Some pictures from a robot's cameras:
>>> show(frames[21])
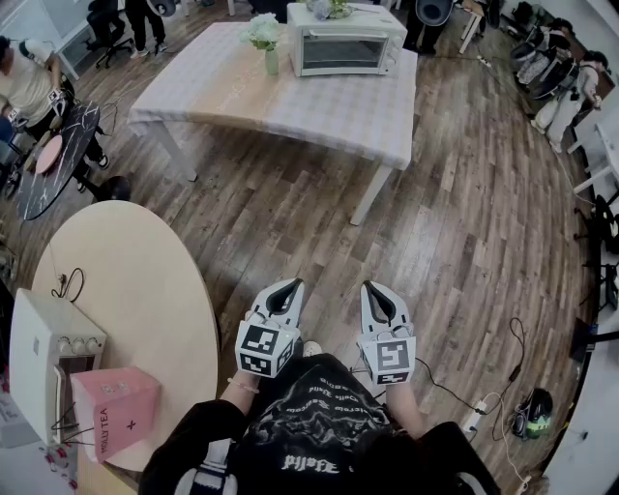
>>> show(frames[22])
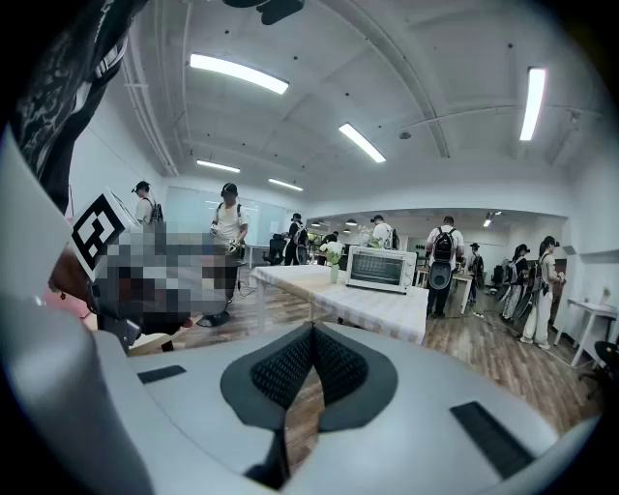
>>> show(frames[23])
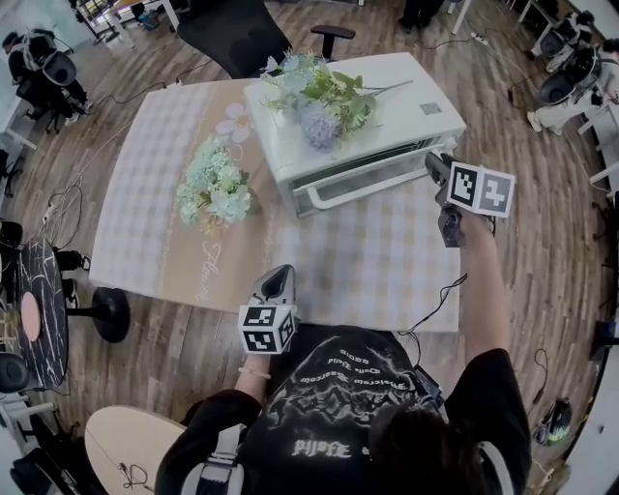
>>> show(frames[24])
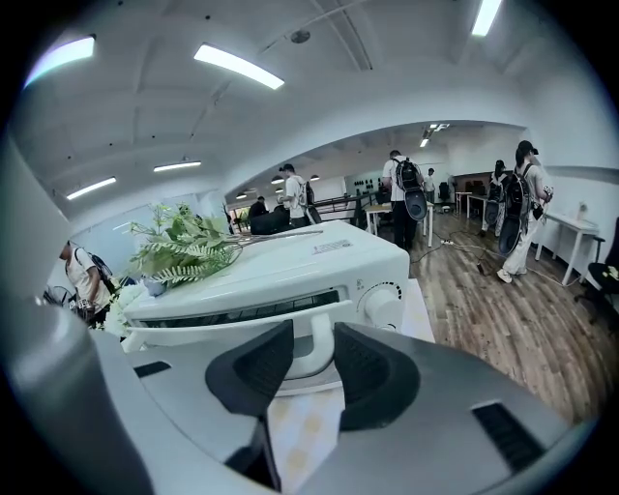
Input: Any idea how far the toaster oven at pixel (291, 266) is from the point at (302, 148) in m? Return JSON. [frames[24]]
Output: {"result_m": 3.61}
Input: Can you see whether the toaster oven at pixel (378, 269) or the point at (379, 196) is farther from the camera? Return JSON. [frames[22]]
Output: {"result": "point at (379, 196)"}
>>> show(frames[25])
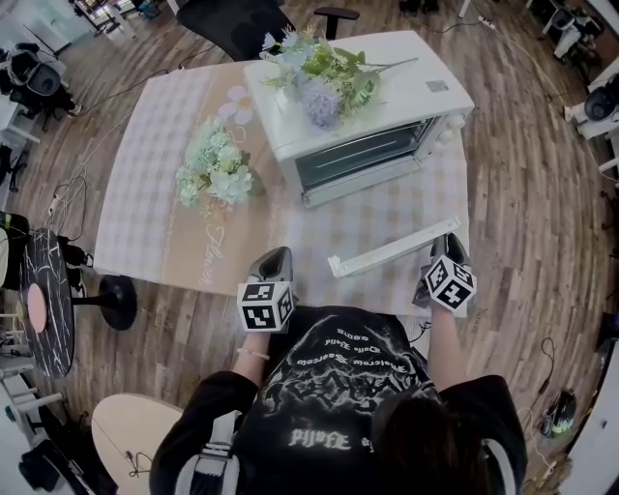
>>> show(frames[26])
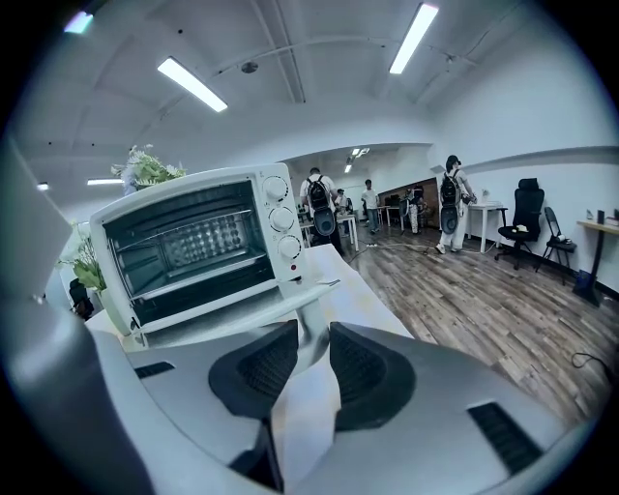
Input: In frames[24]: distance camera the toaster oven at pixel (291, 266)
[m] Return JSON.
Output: {"result_m": 0.15}
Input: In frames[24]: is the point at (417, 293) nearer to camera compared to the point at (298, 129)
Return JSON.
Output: {"result": true}
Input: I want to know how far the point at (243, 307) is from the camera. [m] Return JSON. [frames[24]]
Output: {"result_m": 0.13}
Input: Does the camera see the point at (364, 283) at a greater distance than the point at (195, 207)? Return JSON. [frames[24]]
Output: {"result": false}
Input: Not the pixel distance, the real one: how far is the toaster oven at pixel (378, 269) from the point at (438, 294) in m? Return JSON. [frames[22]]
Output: {"result_m": 2.53}
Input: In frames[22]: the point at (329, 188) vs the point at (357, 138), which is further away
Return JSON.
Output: {"result": "point at (329, 188)"}
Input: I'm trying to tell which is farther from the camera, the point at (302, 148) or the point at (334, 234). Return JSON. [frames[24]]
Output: {"result": "point at (302, 148)"}
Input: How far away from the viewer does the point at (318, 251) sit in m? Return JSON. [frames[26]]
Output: {"result_m": 0.60}
